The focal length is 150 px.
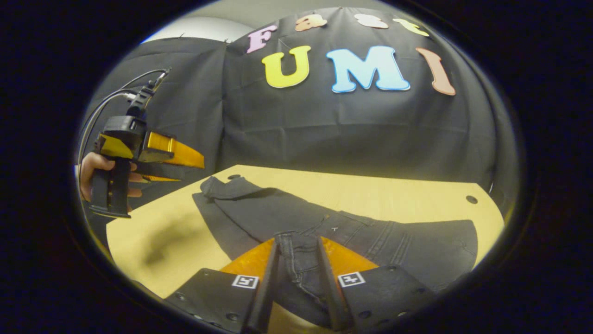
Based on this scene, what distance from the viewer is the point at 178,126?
31.79 inches

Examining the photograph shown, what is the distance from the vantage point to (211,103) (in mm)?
974

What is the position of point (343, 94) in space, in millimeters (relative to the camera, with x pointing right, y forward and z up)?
(209, 579, 396)

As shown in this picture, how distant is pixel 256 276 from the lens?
7.0 centimetres

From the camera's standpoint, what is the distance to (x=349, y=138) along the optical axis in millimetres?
643

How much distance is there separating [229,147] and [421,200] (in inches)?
48.31

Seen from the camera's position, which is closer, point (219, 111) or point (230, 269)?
point (230, 269)

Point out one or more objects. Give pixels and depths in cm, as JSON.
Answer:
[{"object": "light wooden table", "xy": [380, 195], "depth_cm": 37.6}]

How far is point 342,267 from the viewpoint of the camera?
3.12 inches

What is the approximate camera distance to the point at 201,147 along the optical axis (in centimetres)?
97.9

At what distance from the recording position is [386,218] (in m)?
0.27

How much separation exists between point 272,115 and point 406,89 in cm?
73.2

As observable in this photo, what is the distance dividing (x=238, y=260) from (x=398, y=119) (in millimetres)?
731

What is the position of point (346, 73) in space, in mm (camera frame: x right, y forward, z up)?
(225, 525, 514)

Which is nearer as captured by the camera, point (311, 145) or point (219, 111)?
point (311, 145)

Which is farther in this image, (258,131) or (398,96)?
(258,131)

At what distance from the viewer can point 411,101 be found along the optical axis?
0.45 metres

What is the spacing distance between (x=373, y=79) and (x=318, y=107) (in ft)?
1.04
